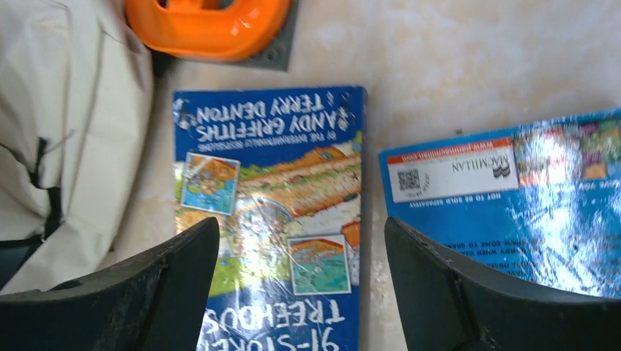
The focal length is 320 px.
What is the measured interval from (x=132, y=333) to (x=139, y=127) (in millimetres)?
220

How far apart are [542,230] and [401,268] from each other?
0.098 meters

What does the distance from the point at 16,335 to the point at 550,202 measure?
8.14 inches

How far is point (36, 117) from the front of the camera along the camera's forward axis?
26.8cm

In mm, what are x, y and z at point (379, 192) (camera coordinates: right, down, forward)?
(48, 10, 219)

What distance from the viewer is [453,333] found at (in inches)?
3.16

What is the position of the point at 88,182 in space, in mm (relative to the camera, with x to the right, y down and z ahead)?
(-192, 4, 271)

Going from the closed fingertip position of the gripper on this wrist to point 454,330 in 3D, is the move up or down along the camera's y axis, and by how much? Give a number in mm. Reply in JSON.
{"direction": "down", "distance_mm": 19}

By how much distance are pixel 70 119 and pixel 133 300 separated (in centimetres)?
25.5

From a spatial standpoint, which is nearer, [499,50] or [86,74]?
[499,50]

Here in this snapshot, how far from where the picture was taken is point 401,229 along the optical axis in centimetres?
12.4

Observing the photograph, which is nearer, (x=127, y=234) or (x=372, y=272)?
(x=372, y=272)

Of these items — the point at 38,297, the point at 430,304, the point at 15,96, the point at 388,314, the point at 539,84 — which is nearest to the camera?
the point at 38,297

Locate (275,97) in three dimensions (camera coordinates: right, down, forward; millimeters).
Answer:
(-23, -53, 210)

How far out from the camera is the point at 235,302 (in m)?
0.219

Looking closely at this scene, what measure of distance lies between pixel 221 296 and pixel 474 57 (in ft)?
0.750

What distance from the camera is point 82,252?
0.283 metres

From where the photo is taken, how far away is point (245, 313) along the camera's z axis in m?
0.218

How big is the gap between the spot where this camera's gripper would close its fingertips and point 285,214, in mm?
63

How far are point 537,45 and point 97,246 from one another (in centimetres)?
36.8

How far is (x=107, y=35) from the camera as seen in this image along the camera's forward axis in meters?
0.228

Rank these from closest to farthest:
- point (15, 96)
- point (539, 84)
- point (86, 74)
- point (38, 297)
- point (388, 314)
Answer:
point (38, 297), point (539, 84), point (388, 314), point (86, 74), point (15, 96)

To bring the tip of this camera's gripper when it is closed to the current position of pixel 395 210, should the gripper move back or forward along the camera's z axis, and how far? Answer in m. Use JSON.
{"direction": "forward", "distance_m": 0.046}

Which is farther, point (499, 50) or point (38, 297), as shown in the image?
point (499, 50)

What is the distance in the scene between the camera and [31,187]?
0.905 feet

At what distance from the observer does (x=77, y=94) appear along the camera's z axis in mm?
253

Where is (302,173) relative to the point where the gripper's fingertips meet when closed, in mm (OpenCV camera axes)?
(-2, -23, 59)
